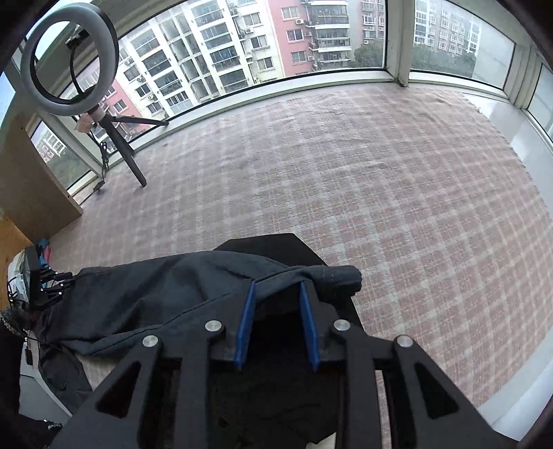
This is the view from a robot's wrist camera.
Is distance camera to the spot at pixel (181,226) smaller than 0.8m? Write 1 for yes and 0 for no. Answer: 1
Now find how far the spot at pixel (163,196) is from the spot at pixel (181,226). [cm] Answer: about 9.8cm
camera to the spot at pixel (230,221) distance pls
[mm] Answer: about 314mm
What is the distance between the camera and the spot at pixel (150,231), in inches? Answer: about 13.7in
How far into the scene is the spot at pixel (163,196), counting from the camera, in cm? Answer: about 37.5cm
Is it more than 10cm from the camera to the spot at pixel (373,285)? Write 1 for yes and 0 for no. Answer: 1
